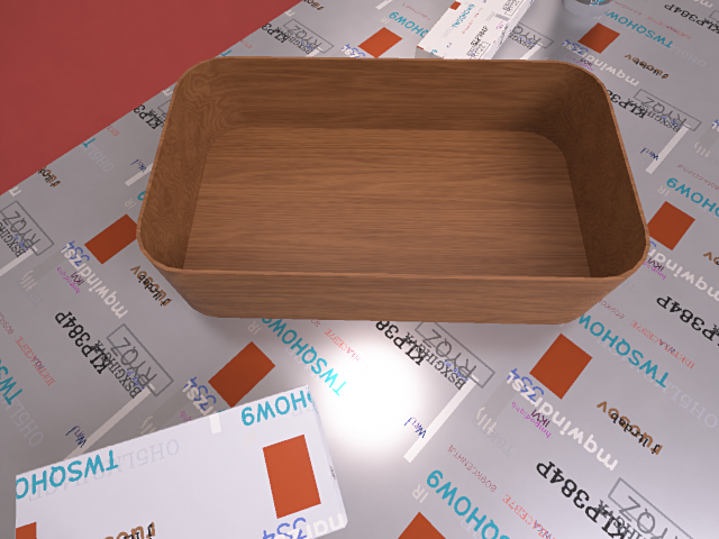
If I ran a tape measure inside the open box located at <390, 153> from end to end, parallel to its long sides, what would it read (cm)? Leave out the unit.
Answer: 36.6
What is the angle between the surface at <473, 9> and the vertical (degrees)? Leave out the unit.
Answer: 90
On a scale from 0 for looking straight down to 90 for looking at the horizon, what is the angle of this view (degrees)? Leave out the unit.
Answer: 26
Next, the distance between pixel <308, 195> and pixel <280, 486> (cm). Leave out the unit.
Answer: 26.8
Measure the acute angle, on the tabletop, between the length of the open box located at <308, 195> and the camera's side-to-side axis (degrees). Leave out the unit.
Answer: 1
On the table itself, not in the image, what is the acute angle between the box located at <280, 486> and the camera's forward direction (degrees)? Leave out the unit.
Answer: 73
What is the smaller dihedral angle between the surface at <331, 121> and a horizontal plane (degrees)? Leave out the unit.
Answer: 90
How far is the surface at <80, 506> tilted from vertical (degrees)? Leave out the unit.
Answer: 90
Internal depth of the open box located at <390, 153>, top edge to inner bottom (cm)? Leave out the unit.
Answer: 8.6
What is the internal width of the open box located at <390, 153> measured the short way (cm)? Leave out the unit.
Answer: 21.1
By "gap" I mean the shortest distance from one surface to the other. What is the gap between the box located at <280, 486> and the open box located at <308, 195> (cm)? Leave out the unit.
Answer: 7.0
